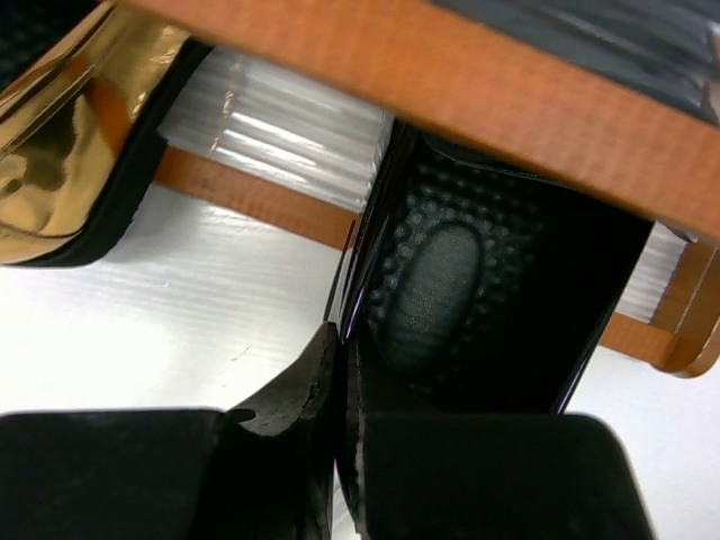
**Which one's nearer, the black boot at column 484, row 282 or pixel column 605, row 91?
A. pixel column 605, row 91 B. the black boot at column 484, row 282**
A

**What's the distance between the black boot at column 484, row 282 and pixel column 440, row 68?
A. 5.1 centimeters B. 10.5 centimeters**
B

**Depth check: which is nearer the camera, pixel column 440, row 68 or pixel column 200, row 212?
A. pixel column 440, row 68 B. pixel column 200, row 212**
A

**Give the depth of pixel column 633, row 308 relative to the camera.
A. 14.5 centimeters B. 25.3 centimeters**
B

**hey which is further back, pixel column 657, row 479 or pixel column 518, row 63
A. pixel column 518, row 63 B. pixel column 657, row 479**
B

